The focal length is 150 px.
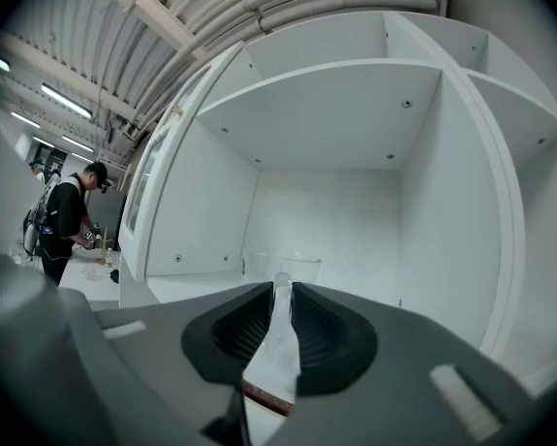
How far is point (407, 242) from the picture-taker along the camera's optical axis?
216 mm

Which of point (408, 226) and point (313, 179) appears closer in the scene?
point (408, 226)

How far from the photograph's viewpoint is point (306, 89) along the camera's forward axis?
159mm

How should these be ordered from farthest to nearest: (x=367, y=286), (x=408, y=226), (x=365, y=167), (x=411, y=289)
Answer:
(x=365, y=167), (x=367, y=286), (x=408, y=226), (x=411, y=289)

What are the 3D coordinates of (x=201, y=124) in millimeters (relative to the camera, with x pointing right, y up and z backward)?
(-159, 196, -244)

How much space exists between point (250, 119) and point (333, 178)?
23.4 cm

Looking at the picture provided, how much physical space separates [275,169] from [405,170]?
0.33 meters

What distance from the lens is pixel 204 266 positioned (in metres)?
0.30

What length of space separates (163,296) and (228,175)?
27.3 cm

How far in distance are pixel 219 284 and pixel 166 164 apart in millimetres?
240

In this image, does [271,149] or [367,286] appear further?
[271,149]

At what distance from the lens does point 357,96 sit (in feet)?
0.48

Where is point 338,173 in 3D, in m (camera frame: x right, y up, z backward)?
(0.151, 0.125, -0.339)

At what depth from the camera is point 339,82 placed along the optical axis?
13.6 cm

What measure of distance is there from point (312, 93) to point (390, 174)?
0.26 metres

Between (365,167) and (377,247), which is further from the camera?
(365,167)

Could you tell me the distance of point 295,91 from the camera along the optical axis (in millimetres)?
166

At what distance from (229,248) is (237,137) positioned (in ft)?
0.87

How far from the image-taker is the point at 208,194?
0.960ft

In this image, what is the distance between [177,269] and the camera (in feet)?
0.81

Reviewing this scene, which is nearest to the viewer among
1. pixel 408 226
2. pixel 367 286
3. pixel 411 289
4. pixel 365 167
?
pixel 411 289

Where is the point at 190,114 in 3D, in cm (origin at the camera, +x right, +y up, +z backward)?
(-17.4, 20.5, -22.0)

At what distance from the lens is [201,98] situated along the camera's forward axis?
22.5cm
